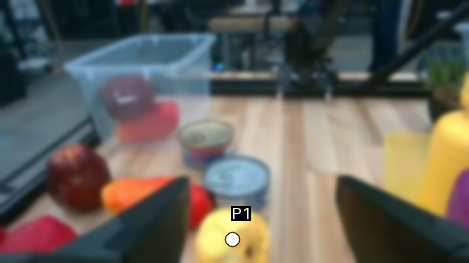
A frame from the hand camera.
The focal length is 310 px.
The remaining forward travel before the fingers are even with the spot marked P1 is 0.111 m.
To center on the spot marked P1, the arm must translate left.
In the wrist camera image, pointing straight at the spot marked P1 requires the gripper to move down.
